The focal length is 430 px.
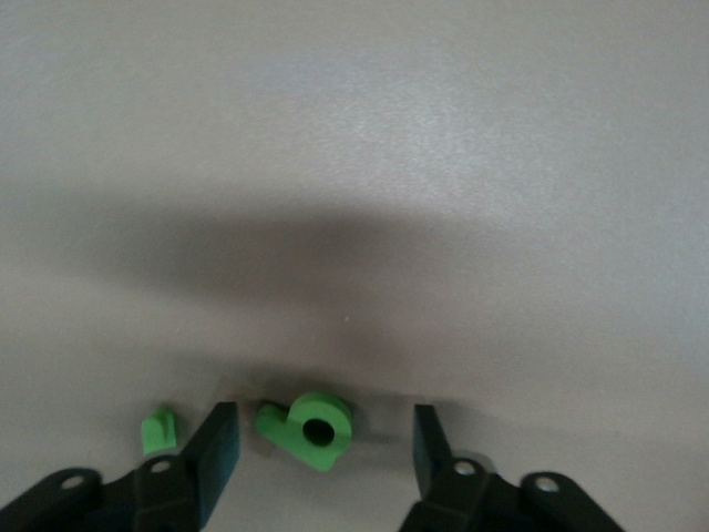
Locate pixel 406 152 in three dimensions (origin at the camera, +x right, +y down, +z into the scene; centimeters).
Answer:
(1.6, -3.9, 14.4)

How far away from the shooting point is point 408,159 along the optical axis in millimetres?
144

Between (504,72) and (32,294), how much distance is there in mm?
181

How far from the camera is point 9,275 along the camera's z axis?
0.495 feet

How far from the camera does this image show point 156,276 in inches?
5.93

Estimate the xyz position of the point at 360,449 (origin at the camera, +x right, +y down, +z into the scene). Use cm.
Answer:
(0.1, 6.8, 16.1)

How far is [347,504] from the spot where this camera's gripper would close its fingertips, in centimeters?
3.3

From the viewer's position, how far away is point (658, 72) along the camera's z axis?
0.140 meters

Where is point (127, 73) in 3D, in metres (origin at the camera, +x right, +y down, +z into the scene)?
(-0.076, -0.064, 0.140)

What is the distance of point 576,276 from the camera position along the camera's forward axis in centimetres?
15.0

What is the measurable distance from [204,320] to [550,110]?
0.457 feet

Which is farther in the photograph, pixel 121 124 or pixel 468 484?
pixel 121 124

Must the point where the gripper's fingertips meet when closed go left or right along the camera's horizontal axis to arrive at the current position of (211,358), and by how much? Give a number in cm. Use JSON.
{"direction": "left", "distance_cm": 4.2}

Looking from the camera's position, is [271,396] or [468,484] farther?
[271,396]

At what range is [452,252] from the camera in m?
0.149

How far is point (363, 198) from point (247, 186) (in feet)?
0.131

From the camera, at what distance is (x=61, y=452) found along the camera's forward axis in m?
0.162

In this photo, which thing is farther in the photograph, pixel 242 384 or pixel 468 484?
pixel 242 384

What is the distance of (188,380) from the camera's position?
0.157 meters

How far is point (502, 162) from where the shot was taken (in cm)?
14.4

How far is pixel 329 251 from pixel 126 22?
0.325 ft

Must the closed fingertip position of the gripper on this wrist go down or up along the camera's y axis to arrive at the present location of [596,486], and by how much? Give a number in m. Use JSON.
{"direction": "down", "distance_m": 0.024}

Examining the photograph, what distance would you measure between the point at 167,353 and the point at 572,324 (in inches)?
5.77

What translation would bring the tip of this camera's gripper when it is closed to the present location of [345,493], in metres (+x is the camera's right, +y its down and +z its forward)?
(0.006, 0.027, 0.000)

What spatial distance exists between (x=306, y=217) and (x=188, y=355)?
6.6 cm
